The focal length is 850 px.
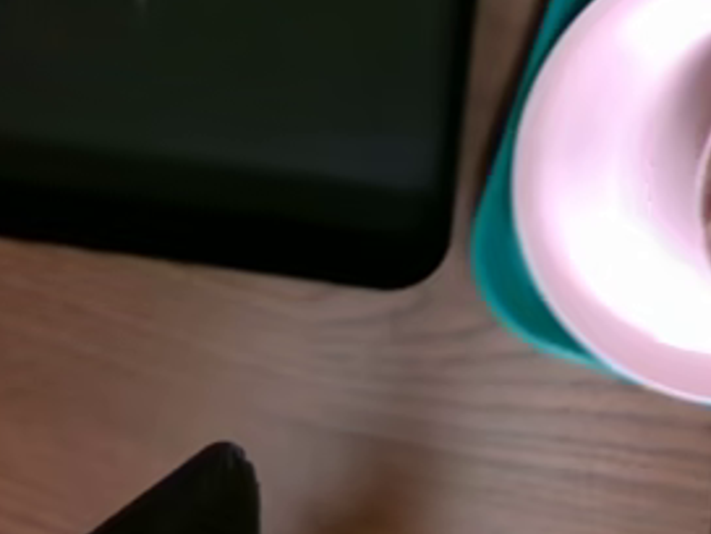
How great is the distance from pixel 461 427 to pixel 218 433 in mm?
111

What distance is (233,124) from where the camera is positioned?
34.5 centimetres

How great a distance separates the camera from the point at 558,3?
293mm

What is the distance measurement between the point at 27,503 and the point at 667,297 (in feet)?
1.041

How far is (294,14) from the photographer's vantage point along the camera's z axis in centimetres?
32.2

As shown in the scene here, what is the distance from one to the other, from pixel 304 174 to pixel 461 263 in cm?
7.3

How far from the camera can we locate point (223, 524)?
9.1 cm

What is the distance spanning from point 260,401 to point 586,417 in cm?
14.5

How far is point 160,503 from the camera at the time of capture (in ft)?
0.267

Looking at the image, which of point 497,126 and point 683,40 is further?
point 497,126

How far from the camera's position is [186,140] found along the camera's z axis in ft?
1.154

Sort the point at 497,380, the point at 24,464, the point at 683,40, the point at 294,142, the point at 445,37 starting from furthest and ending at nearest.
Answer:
the point at 24,464 → the point at 497,380 → the point at 294,142 → the point at 445,37 → the point at 683,40

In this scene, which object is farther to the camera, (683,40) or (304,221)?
(304,221)

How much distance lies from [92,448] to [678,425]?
26.8 cm

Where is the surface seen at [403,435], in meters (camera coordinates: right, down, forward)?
(0.023, 0.075, 0.390)

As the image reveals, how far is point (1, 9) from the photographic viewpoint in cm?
34.7

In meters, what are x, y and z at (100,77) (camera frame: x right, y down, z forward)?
(-0.099, -0.076, 0.349)

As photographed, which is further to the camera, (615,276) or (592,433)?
(592,433)

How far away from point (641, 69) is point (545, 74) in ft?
0.123

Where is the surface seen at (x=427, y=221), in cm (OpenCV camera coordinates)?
(3.0, -1.9, 34.4)

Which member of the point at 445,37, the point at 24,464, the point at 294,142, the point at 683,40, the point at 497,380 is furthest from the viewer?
the point at 24,464

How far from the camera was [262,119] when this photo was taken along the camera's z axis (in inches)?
13.44

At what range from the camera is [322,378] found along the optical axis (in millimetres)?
386
